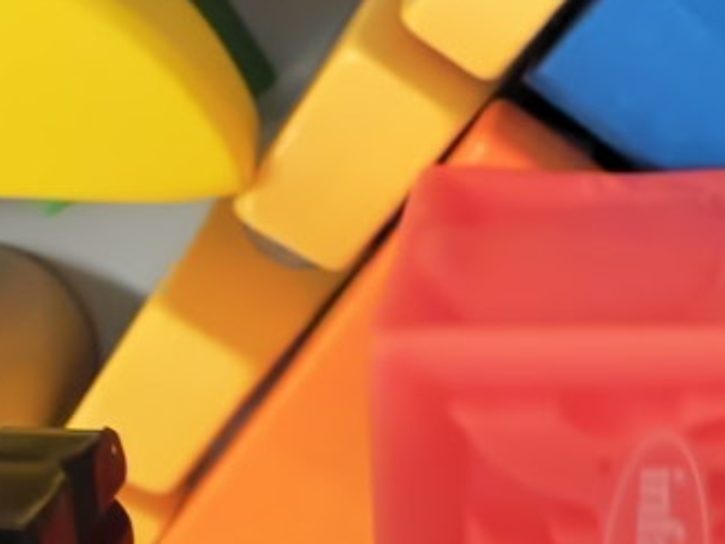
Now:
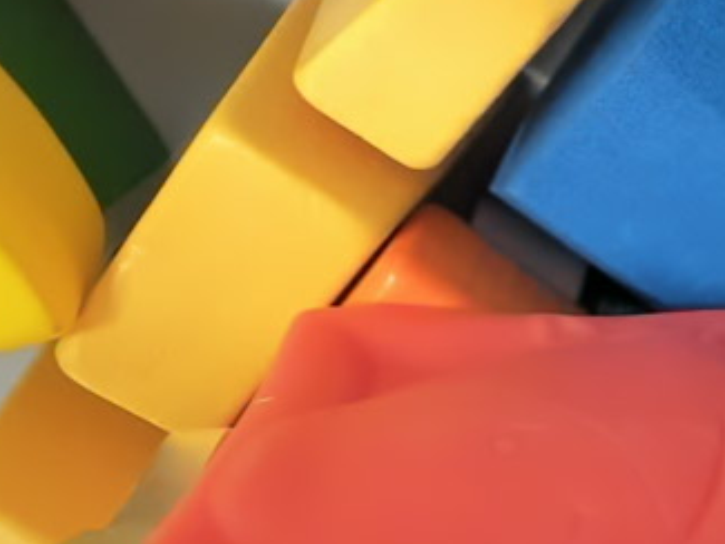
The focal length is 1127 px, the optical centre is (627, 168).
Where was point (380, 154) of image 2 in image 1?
[459, 69]
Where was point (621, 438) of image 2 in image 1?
[621, 224]
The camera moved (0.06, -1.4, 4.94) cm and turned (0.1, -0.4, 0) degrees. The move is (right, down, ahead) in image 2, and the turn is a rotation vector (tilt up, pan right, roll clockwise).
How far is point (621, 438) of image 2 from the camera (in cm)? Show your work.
Match in image 1: (621, 224)
Lens distortion: small
With the camera's turn undone = (621, 224) rotated by (-0.1, 0.4, 0) degrees = (629, 226)
Disparity in y = 226 − 438 = -212 px
Pixels from centre = 226 − 168 = 58 px
Depth = (focal length × move down − pixels from centre × move ahead) ÷ disparity = (1127 × (-1.4) − 58 × 4.94) ÷ (-212) = (-1577.8 − 286.52) ÷ (-212) = -1864.32 ÷ (-212) = 8.8 cm
